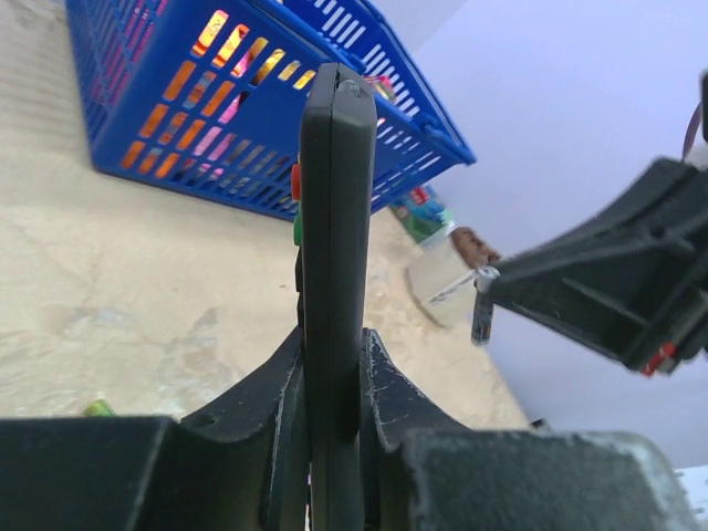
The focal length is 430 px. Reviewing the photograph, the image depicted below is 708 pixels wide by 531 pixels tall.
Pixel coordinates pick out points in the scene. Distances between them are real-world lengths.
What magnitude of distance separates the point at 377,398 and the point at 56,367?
256 mm

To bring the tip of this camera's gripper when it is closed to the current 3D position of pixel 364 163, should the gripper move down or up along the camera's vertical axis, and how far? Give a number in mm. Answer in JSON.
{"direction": "up", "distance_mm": 44}

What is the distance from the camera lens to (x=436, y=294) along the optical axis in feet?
2.16

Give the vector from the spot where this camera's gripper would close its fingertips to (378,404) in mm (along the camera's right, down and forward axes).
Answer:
(12, 2, -64)

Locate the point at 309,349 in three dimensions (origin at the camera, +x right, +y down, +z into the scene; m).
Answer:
(-0.012, 0.019, 0.101)

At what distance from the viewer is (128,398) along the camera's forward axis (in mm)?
279

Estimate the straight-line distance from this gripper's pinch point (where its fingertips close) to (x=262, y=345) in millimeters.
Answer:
260

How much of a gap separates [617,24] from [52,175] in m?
0.81

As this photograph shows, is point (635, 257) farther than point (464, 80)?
No

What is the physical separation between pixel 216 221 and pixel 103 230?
11.8 cm

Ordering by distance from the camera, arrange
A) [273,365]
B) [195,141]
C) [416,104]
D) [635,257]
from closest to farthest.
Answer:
[273,365] → [635,257] → [195,141] → [416,104]

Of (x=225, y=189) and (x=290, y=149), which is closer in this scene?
(x=290, y=149)

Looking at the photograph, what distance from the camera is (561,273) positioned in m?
0.20

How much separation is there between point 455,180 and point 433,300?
293mm

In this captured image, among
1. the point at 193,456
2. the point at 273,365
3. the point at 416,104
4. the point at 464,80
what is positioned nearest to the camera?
the point at 193,456

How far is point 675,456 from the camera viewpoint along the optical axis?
2.239 feet

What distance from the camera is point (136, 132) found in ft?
1.09

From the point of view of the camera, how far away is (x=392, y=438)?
0.06 meters

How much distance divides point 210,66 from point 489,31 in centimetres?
67.2

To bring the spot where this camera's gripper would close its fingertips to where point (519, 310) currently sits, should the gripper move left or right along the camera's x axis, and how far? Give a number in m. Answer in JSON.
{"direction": "right", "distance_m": 0.085}

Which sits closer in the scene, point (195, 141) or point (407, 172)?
point (195, 141)

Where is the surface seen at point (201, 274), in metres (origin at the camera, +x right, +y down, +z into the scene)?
(-0.142, 0.005, 0.383)

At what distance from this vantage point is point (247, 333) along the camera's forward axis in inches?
15.17

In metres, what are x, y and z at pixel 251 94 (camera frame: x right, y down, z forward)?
(-0.085, -0.135, 0.333)

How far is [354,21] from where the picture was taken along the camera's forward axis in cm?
60.0

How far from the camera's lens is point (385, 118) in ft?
1.32

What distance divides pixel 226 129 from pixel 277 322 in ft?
0.60
